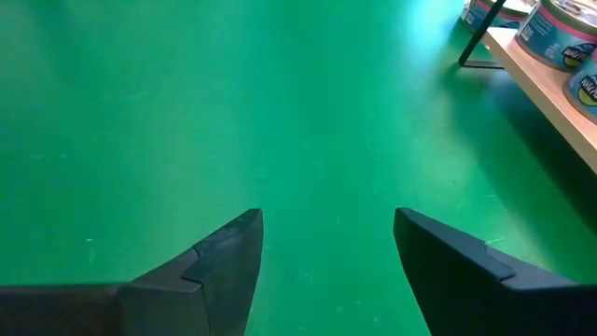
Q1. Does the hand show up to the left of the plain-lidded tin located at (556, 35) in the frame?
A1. yes

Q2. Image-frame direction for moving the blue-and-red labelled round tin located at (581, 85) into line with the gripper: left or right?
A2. left

